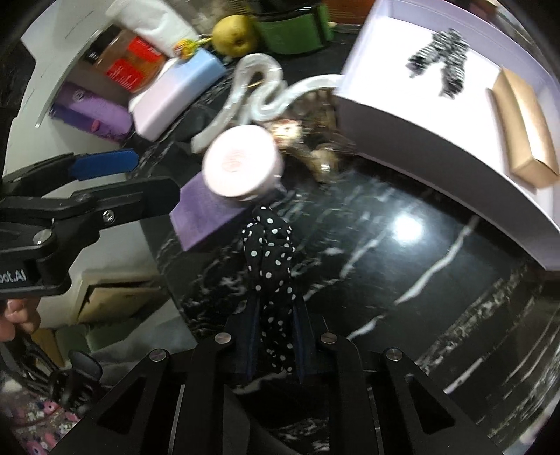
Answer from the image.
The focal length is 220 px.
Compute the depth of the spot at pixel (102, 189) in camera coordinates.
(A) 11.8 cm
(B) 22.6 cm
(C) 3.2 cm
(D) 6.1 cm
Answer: D
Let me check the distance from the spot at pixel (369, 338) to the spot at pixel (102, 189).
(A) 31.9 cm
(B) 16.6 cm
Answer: B
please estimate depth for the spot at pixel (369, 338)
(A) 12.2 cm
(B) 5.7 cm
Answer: A
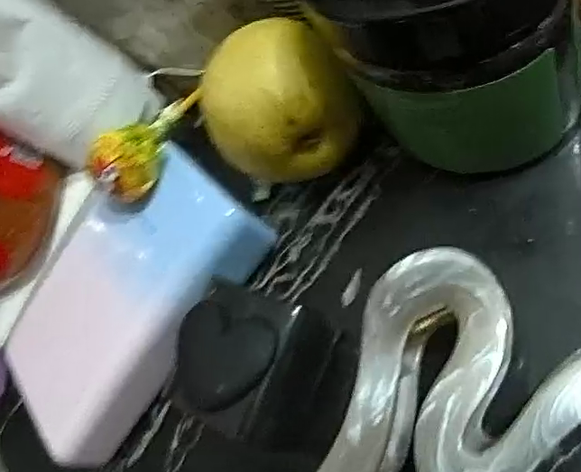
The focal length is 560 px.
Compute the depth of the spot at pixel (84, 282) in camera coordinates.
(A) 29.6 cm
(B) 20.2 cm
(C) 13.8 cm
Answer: B
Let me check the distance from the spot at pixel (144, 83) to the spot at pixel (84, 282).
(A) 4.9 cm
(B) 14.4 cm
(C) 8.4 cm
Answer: C
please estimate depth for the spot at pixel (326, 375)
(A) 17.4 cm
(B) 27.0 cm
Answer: A
